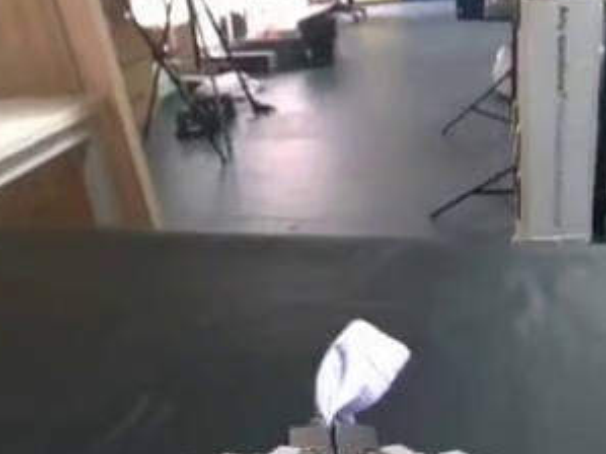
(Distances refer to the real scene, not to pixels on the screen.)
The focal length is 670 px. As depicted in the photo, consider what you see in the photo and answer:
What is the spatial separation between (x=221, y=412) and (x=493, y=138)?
298.4cm

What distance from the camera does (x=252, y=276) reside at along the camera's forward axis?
0.526m

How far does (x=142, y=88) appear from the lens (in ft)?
12.743

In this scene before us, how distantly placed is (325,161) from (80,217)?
2028 mm

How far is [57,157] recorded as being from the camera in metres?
1.207

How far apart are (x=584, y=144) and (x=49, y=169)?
0.950m

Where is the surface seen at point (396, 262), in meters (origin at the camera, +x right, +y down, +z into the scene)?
(0.072, 0.028, 0.517)

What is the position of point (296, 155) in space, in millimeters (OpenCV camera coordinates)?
(-33, -353, 3365)

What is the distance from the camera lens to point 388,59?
4.929 metres

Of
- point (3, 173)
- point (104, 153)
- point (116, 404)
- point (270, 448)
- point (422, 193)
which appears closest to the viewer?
point (270, 448)

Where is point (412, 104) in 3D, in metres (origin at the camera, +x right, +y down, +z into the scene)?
(0.621, -0.693, 3.870)

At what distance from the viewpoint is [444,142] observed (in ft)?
10.639

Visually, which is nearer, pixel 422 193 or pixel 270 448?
pixel 270 448

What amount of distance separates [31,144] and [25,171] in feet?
0.147

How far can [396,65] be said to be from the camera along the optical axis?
470.4 centimetres

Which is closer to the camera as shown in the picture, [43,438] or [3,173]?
[43,438]

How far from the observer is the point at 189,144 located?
376.4 centimetres

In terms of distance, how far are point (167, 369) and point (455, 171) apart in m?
2.608

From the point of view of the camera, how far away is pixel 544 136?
1.155m

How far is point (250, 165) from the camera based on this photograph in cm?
333.2

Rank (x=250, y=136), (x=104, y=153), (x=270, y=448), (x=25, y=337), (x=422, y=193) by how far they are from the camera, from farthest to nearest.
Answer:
(x=250, y=136)
(x=422, y=193)
(x=104, y=153)
(x=25, y=337)
(x=270, y=448)

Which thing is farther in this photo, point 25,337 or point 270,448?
point 25,337

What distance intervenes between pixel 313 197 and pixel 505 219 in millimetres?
824
